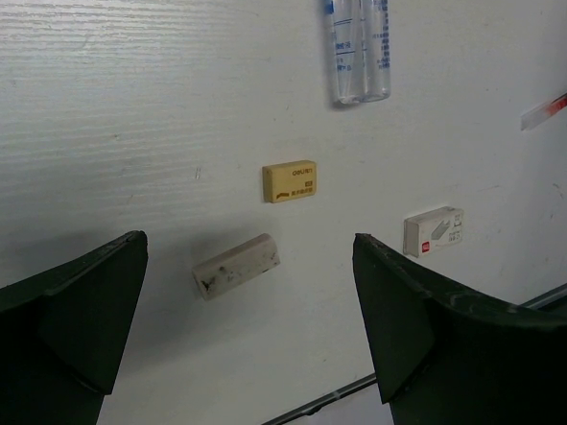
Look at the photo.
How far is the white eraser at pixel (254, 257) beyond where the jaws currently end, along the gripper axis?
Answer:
Roughly 4 centimeters.
